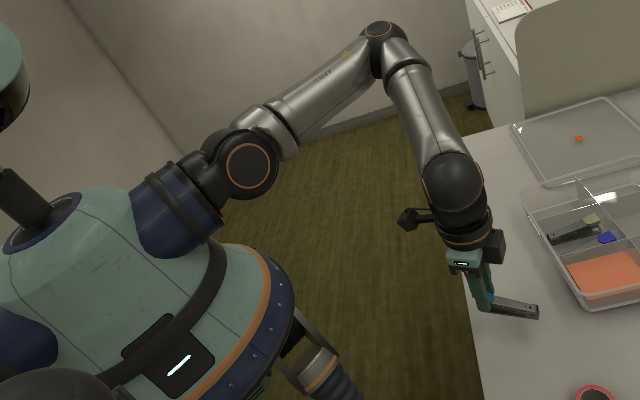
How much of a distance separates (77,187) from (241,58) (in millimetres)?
1303

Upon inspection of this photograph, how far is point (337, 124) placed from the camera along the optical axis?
292.5cm

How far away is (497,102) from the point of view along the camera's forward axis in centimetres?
167.5

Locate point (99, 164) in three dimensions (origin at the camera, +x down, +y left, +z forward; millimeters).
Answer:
(-225, 1395, 2533)

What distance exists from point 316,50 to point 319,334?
2146 millimetres

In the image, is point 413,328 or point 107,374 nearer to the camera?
point 107,374

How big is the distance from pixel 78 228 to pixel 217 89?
8.545 ft

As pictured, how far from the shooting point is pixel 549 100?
95.1 cm

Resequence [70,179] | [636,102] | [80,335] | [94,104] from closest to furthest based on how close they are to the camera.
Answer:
[80,335] < [636,102] < [70,179] < [94,104]

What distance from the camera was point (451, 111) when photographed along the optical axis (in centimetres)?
255.3

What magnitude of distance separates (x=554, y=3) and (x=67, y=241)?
95.6cm

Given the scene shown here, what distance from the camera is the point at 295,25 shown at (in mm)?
2514

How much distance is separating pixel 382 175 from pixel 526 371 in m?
1.824

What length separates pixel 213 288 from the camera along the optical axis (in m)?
0.550

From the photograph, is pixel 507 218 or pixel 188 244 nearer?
pixel 188 244

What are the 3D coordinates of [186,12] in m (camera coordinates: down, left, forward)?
(-1.191, 0.848, 2.543)

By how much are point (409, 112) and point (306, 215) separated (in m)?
1.869

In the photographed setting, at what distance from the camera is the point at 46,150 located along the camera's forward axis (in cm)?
223.2

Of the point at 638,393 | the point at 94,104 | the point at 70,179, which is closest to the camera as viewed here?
the point at 638,393

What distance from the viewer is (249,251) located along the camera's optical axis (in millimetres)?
708

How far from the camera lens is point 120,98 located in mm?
2828

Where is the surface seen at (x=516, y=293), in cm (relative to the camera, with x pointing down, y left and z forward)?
(15.5, -32.6, 66.4)

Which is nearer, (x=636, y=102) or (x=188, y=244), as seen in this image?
(x=188, y=244)
